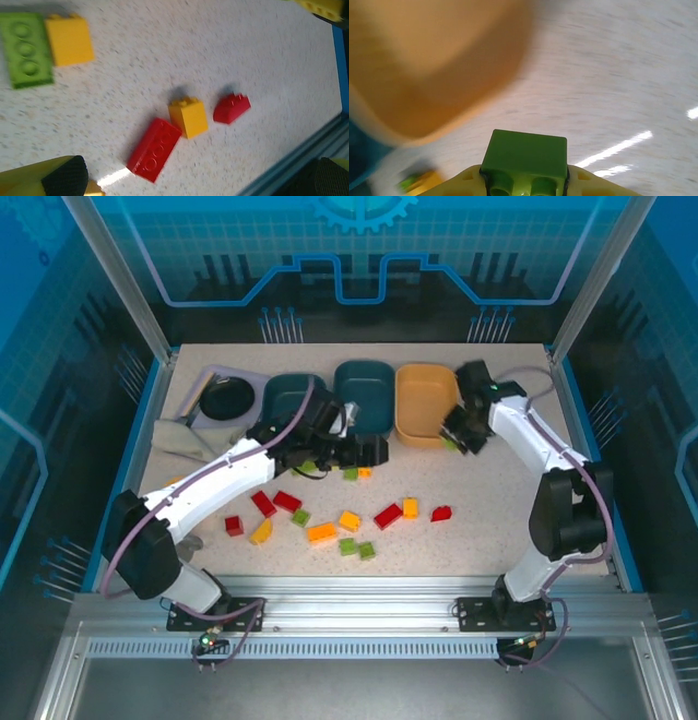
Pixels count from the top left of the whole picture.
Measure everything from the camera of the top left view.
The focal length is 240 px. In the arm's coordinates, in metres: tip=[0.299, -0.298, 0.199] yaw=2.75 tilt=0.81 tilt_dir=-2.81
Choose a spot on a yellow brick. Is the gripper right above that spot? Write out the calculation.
Yellow brick: at (68, 41)
Where the gripper would land: (87, 118)
Error right in the image ~ -0.023 m
Error up in the image ~ 0.071 m
Image right, in the arm's axes = (cos(yaw), sin(yaw)) = (cos(2.75), sin(2.75)) = (-0.924, 0.382)
Image up, in the arm's axes = (-sin(yaw), cos(yaw)) = (-0.382, -0.924)
Move = error right * image right + error up * image up = -0.023 * (-0.924, 0.382) + 0.071 * (-0.382, -0.924) = (-0.006, -0.074) m
Goal = tip + move = (0.299, -0.298) + (-0.006, -0.074) = (0.293, -0.372) m
Length of the move = sqrt((-0.006)**2 + (-0.074)**2) = 0.074 m
Lined up (within 0.02 m)? 0.074 >= 0.02, so no
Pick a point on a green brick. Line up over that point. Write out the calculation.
Green brick: at (26, 50)
Where the gripper would land: (87, 118)
Error right in the image ~ -0.052 m
Error up in the image ~ 0.063 m
Image right, in the arm's axes = (cos(yaw), sin(yaw)) = (cos(2.75), sin(2.75)) = (-0.924, 0.382)
Image up, in the arm's axes = (-sin(yaw), cos(yaw)) = (-0.382, -0.924)
Move = error right * image right + error up * image up = -0.052 * (-0.924, 0.382) + 0.063 * (-0.382, -0.924) = (0.024, -0.078) m
Goal = tip + move = (0.299, -0.298) + (0.024, -0.078) = (0.323, -0.376) m
Length of the move = sqrt(0.024**2 + (-0.078)**2) = 0.082 m
Already lined up (within 0.02 m)? 0.082 >= 0.02, so no
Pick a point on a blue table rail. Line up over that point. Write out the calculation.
Blue table rail: at (290, 170)
Where the gripper would land: (87, 118)
Error right in the image ~ 0.353 m
Error up in the image ~ -0.122 m
Image right, in the arm's axes = (cos(yaw), sin(yaw)) = (cos(2.75), sin(2.75)) = (-0.924, 0.382)
Image up, in the arm's axes = (-sin(yaw), cos(yaw)) = (-0.382, -0.924)
Move = error right * image right + error up * image up = 0.353 * (-0.924, 0.382) + (-0.122) * (-0.382, -0.924) = (-0.280, 0.248) m
Goal = tip + move = (0.299, -0.298) + (-0.280, 0.248) = (0.019, -0.050) m
Length of the move = sqrt((-0.280)**2 + 0.248**2) = 0.374 m
Already lined up (within 0.02 m)? 0.374 >= 0.02, so no
